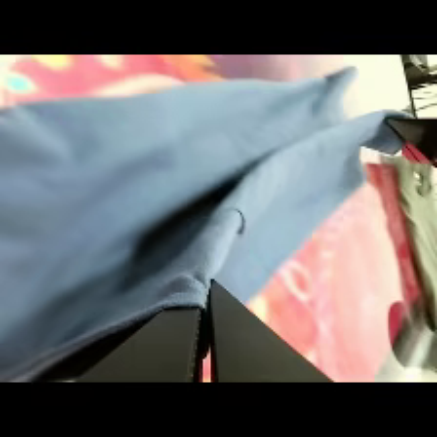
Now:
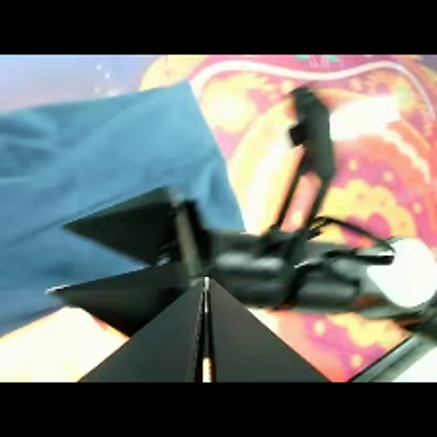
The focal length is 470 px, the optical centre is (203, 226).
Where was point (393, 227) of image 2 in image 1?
[361, 276]
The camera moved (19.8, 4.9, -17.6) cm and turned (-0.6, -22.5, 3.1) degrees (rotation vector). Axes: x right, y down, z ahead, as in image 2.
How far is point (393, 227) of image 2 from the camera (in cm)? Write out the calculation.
Match in image 1: (361, 276)
Lens distortion: small
With the camera's turn undone = (361, 276) rotated by (0.6, 22.5, -3.1) degrees = (616, 266)
Shift in x = 616 − 393 = 223 px
Pixels from centre = 616 − 203 = 413 px
Depth = (focal length × move right − pixels from centre × move ahead) / shift = (470 × 19.8 − 413 × (-17.6)) / 223 = (9306 − (-7268.8)) / 223 = 16574.8 / 223 = 74.3 cm
